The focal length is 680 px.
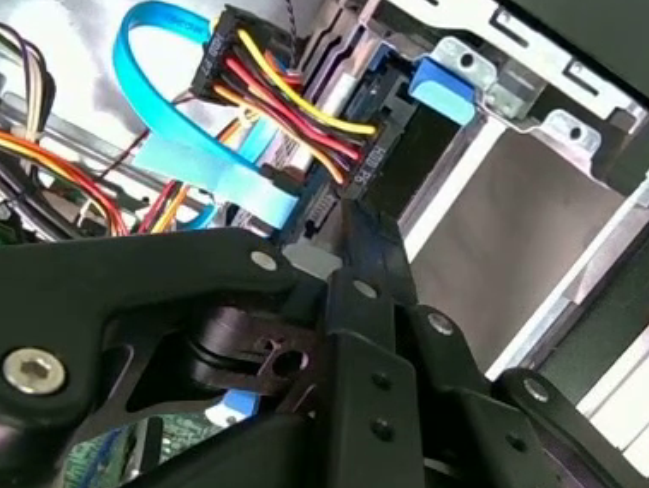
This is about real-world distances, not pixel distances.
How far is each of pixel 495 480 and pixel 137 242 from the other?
60 mm

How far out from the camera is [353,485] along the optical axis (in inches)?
2.80

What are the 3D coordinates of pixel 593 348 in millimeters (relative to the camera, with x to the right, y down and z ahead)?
(75, 29, 189)

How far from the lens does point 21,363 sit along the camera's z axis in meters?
0.07

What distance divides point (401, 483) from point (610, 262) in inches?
5.16

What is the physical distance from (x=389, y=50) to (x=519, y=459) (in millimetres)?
122

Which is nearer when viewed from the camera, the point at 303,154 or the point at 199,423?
the point at 303,154

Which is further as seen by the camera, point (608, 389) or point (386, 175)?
point (608, 389)

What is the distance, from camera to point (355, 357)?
95mm

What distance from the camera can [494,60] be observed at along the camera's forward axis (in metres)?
0.17

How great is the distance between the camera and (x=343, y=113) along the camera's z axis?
0.18 m

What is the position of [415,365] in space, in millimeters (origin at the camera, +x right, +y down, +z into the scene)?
(15, 21, 115)

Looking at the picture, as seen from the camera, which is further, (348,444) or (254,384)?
(254,384)

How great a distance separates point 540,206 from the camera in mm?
253

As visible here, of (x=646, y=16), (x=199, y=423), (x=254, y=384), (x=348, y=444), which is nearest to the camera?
(x=348, y=444)

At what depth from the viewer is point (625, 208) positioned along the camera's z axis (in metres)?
0.18

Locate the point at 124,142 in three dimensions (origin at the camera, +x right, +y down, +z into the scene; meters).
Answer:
(-0.097, -0.049, 0.330)

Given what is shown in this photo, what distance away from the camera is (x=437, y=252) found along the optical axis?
1.065 ft

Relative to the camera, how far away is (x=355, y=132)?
0.572 ft

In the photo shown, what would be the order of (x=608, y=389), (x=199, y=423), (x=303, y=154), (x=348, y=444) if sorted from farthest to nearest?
(x=608, y=389) → (x=199, y=423) → (x=303, y=154) → (x=348, y=444)

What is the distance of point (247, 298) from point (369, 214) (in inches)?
2.32

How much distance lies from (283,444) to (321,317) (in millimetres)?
33

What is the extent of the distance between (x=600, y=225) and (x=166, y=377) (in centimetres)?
14.8
